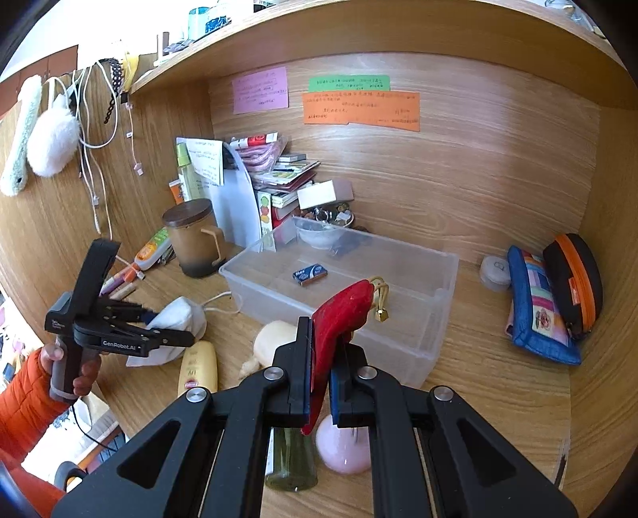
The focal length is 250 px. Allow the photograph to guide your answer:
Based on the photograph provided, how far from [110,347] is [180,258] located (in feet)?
0.763

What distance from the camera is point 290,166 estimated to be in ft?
1.310

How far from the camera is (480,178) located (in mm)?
304

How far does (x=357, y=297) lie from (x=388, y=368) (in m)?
0.161

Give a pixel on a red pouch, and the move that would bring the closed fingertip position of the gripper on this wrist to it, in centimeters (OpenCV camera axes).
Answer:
(342, 314), offset (0.9, -1.8, -4.0)

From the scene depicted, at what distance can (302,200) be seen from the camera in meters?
0.414

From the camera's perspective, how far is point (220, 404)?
68mm

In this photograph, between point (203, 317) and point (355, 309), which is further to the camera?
point (203, 317)

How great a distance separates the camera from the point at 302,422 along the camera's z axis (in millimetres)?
68

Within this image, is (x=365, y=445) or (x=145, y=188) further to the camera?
(x=145, y=188)

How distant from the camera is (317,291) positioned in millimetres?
356

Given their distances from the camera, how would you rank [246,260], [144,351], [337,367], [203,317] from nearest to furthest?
[337,367], [144,351], [203,317], [246,260]

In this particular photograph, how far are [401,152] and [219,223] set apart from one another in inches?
14.86

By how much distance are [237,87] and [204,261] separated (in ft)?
1.244

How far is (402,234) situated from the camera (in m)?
0.429

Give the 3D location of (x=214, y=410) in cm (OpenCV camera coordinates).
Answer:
(-3.3, 4.7, 6.5)

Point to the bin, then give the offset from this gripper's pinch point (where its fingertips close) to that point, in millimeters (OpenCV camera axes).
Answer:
[438,271], offset (163, -28, 169)

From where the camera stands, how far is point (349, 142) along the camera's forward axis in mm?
387

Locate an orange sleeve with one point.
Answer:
(24, 398)

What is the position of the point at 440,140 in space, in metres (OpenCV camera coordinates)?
(0.193, -0.192, 0.308)
